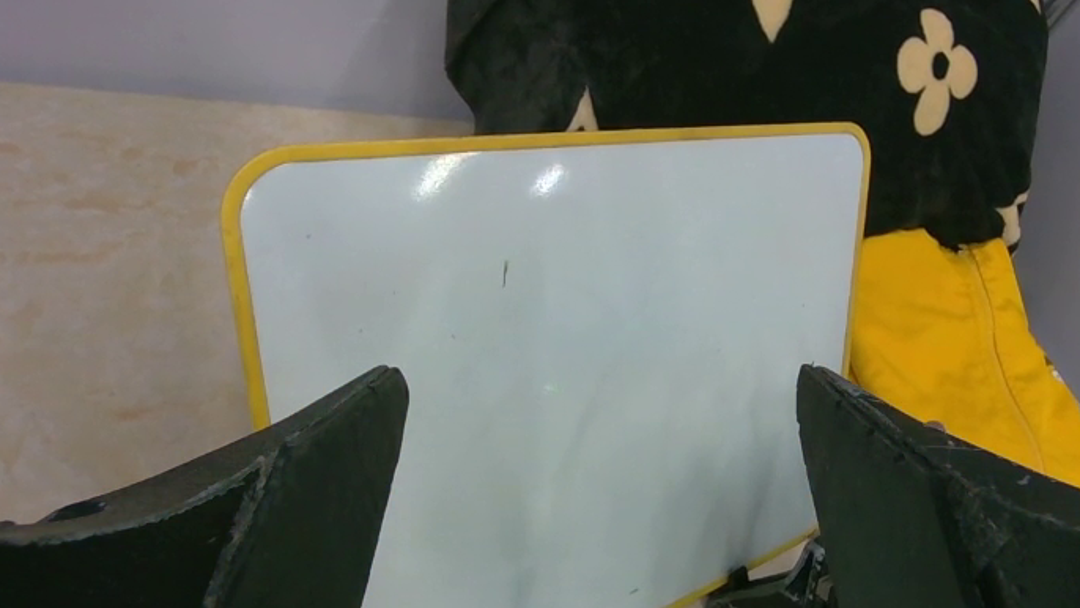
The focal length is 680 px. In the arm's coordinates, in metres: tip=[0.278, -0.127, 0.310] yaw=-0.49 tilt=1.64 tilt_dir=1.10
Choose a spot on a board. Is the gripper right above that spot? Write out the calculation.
Board: at (594, 279)
Spot straight below the gripper: below the image
Gap right in the image ≈ 0.028 m
Gap up in the image ≈ 0.134 m
Image right, in the arm's axes = (cos(yaw), sin(yaw)) = (cos(-0.49), sin(-0.49)) = (0.882, -0.471)
Image up, in the arm's axes = (-sin(yaw), cos(yaw)) = (0.471, 0.882)
Move = gap right × image right + gap up × image up = 0.028 × (0.882, -0.471) + 0.134 × (0.471, 0.882) = (0.088, 0.105) m
Goal = tip + move = (0.278, -0.127) + (0.088, 0.105) = (0.366, -0.022) m
Distance to move = √(0.088² + 0.105²) = 0.137 m
Lined up (within 0.02 m)? 0.137 ≥ 0.02, so no
